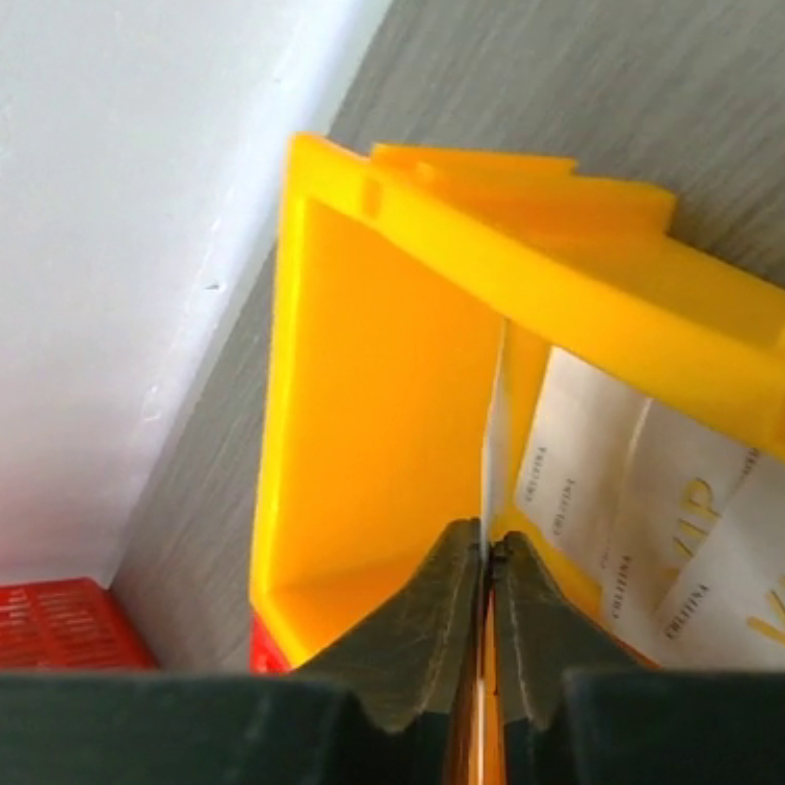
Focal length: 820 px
Report the distance the yellow bin at (361, 427) lies ahead of the fingertips along the gripper's heading.
Answer: 4.4 cm
Does the yellow bin at (361, 427) appear on the left or right relative to the tool tip?
Answer: left
